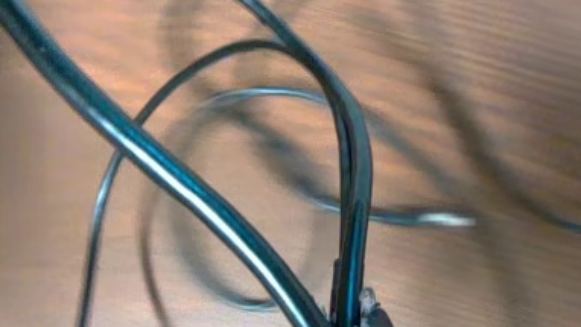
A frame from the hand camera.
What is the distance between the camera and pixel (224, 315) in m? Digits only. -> 0.256
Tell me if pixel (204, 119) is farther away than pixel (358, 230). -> yes
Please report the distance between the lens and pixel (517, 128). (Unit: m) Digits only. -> 0.265
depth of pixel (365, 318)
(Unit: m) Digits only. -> 0.087
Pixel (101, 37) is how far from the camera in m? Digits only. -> 0.325
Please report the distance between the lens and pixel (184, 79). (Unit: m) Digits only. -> 0.306
